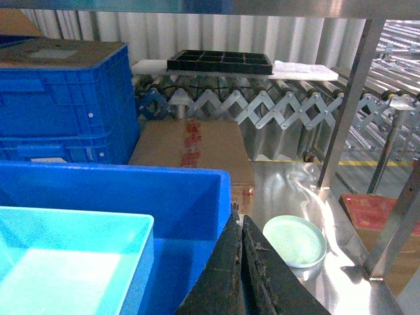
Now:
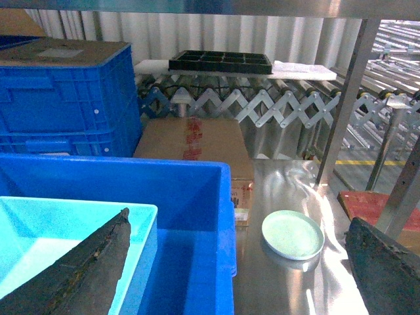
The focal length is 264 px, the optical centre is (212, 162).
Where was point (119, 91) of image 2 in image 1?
[114, 93]
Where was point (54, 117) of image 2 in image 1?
[46, 121]
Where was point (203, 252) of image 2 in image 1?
[201, 263]
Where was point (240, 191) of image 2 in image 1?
[240, 196]
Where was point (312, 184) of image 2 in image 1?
[313, 187]
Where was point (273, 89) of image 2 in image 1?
[273, 89]
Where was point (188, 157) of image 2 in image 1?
[186, 162]
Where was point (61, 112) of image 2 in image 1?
[54, 116]
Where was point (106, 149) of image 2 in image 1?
[101, 154]
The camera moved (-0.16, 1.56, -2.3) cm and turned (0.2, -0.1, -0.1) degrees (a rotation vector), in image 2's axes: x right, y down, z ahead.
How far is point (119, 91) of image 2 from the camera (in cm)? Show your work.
Same point in image 1: (114, 93)
Lens distortion: small
Corrected for the turn = (114, 93) rotated by (-0.2, 0.1, 0.1) degrees = (115, 94)
Disparity in x = 115 − 119 = -4 px, too small to triangulate
Estimated depth ≈ 73.3 cm
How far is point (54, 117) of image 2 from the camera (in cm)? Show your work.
Same point in image 1: (46, 121)
Lens distortion: small
Corrected for the turn = (46, 121) rotated by (-0.2, 0.1, 0.1) degrees = (47, 122)
Disparity in x = 47 − 54 = -7 px, too small to triangulate
Estimated depth ≈ 63.8 cm
